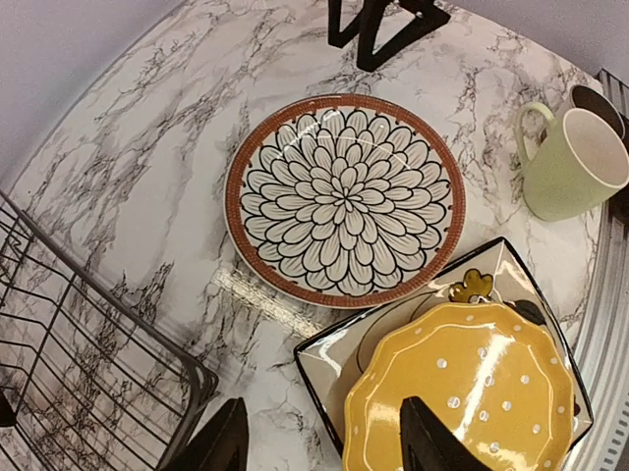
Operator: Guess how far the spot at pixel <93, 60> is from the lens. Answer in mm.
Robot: 393 mm.
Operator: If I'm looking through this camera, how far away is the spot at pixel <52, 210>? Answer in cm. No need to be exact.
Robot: 32 cm.
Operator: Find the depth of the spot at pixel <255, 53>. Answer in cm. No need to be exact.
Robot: 38 cm.
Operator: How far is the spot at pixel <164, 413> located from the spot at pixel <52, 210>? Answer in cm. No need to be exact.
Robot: 28 cm.
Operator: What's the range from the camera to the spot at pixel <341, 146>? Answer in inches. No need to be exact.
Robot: 12 in.
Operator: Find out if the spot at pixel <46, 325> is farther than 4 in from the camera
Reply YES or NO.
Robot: YES.
